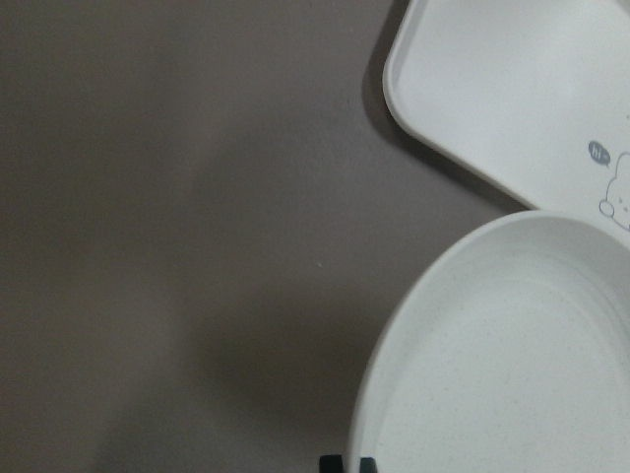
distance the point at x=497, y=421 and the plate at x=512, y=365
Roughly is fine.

2 cm

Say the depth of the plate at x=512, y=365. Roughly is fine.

19 cm

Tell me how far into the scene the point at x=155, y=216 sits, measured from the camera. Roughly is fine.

22 cm

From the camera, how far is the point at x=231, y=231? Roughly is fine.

23 cm

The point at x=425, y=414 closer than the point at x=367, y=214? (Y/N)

Y

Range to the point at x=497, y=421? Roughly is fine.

18 cm

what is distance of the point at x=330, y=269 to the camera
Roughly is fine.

26 cm

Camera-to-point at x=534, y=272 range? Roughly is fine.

19 cm

